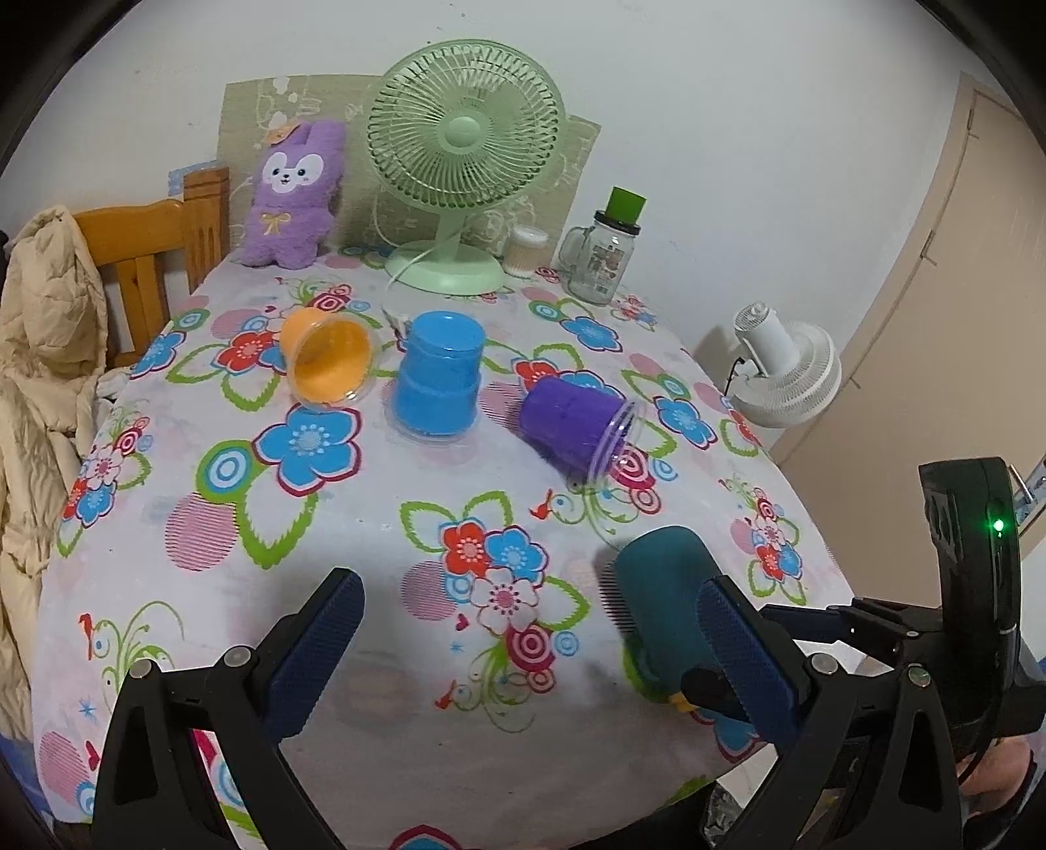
**Question:** Tell me if the blue cup at (437, 385) would slide into a 0.09 m opening without touching the sides. (yes/no)
**Answer:** Yes

**Question:** I'm curious how long the blue cup at (437, 385) is. Measure in meters.
**Answer:** Looks like 0.093 m.

**Question:** Camera distance of the purple plush toy in meters?
**Answer:** 0.391 m, roughly.

**Question:** For this image, determine the depth of the orange cup at (328, 349). Measure in meters.
**Answer:** Estimated at 0.312 m.

